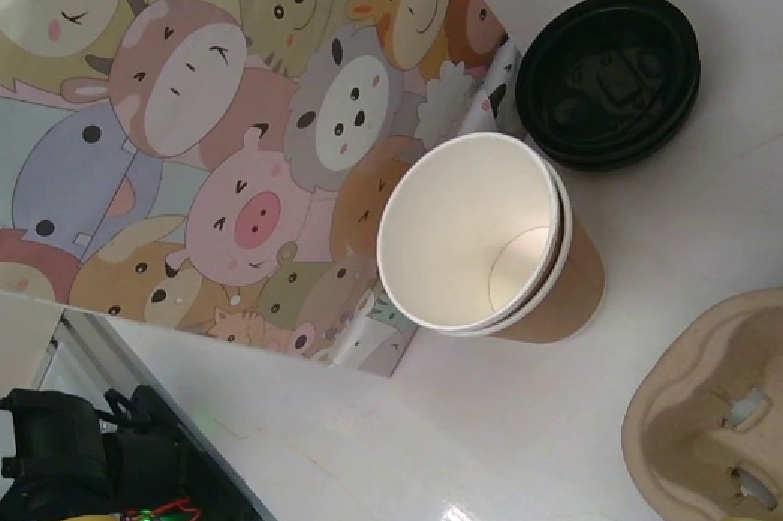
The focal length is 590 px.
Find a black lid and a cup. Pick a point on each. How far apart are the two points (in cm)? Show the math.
Black lid: pixel (610, 78), depth ≈ 31.2 cm
Cup: pixel (487, 255), depth ≈ 32.9 cm
Gap across the image ≈ 11.2 cm
Depth gap = 32.9 - 31.2 = 1.7 cm
Straight-line distance = √(gap across the image² + depth gap²) = √(11.2² + 1.7²) = 11.3 cm
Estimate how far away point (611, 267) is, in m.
0.315
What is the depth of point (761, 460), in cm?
25.0
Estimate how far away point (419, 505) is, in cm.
35.6
